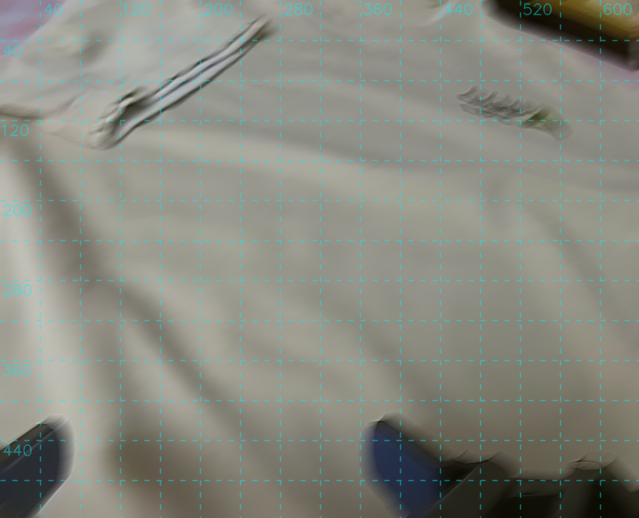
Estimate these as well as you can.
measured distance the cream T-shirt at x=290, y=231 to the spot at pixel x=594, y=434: 15.9 centimeters
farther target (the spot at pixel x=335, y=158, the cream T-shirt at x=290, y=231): the spot at pixel x=335, y=158
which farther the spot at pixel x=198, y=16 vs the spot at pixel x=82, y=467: the spot at pixel x=198, y=16
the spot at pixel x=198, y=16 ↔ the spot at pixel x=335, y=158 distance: 16.6 centimeters
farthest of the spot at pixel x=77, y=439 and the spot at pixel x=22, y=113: the spot at pixel x=22, y=113
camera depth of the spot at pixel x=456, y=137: 30.8 centimeters
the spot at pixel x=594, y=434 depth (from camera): 19.5 centimeters
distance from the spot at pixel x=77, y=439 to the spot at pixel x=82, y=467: 1.0 centimeters
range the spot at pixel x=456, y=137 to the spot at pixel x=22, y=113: 25.3 centimeters
